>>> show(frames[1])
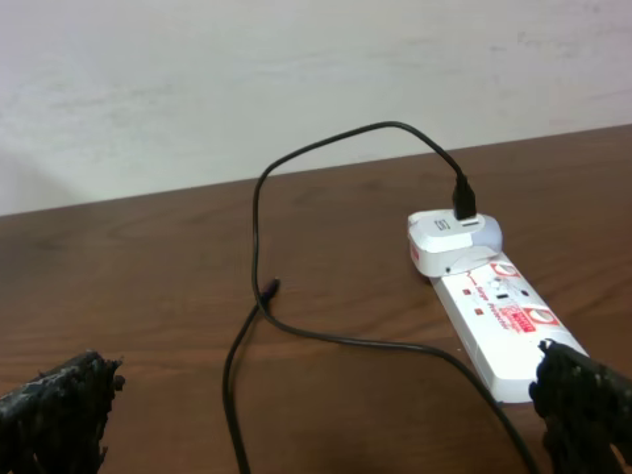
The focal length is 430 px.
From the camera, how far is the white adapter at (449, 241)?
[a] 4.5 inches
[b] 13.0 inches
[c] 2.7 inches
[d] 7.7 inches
[b]
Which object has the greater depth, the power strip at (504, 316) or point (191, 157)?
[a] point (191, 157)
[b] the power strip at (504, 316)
[a]
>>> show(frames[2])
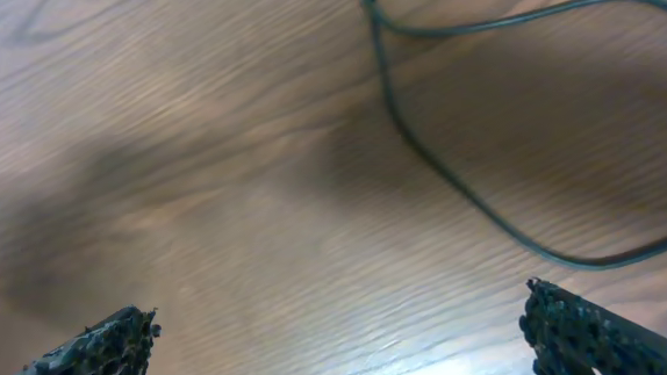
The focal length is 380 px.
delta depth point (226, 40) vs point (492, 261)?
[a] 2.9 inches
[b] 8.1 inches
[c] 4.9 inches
[a]
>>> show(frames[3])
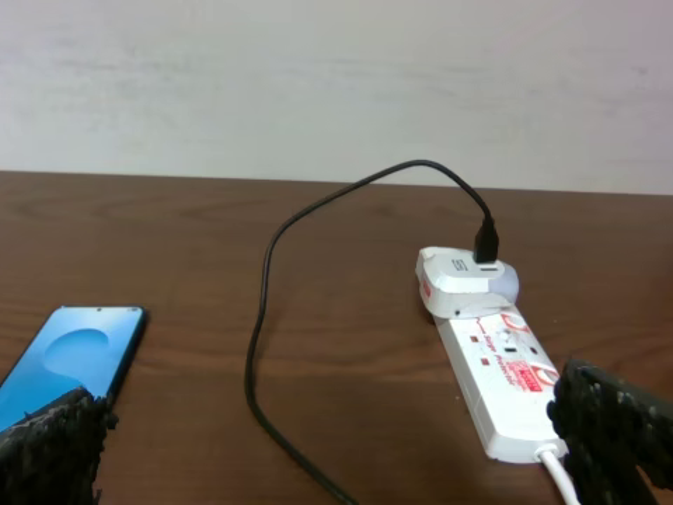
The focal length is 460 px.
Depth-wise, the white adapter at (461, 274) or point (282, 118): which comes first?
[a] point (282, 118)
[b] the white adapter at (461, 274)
[b]
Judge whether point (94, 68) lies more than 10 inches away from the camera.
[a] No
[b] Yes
[b]
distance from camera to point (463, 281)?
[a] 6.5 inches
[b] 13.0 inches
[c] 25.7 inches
[b]
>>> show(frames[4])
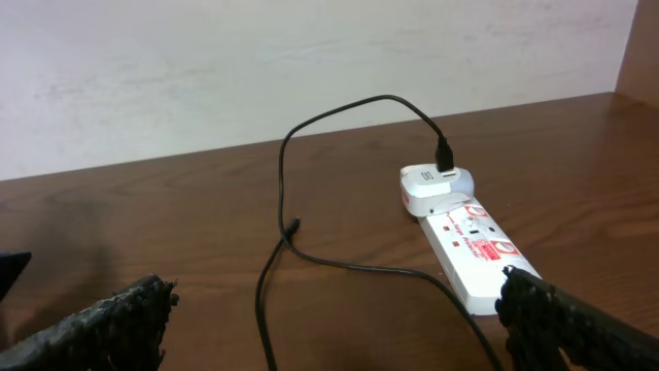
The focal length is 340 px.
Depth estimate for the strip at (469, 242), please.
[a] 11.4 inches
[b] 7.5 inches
[a]
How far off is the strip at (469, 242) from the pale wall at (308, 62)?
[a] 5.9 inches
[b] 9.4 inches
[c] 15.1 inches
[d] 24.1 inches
[c]
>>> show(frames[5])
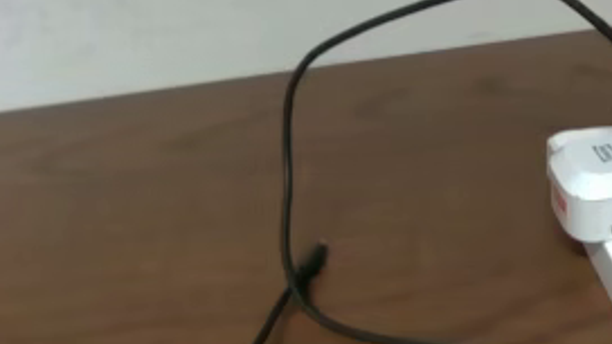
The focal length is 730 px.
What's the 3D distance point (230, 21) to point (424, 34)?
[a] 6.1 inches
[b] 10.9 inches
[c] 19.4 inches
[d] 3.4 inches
[a]
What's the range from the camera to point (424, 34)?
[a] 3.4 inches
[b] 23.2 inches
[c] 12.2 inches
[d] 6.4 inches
[b]
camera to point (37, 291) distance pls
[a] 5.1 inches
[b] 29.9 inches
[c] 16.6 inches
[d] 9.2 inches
[c]
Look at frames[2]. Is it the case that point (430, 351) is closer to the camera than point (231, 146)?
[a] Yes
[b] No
[a]
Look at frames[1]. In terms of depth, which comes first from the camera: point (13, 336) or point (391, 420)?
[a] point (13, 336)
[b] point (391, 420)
[b]
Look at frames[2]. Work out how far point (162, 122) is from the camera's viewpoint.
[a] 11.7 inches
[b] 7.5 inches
[a]
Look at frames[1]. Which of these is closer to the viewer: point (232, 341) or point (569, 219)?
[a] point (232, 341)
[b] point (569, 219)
[a]
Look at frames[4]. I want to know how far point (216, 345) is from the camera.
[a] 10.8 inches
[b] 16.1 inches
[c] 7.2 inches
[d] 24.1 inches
[a]
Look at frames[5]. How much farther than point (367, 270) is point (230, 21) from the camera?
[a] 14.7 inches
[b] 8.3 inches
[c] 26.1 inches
[b]
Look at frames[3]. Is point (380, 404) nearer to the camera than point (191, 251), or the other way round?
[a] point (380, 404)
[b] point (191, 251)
[a]
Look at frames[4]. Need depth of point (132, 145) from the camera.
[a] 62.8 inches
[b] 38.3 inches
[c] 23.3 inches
[c]
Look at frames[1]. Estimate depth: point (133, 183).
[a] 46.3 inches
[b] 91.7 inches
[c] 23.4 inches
[c]
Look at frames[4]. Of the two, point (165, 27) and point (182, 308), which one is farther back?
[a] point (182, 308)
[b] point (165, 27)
[b]
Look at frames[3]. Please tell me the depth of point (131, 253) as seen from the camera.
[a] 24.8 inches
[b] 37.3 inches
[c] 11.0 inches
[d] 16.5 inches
[d]
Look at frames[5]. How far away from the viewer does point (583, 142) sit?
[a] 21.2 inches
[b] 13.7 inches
[b]
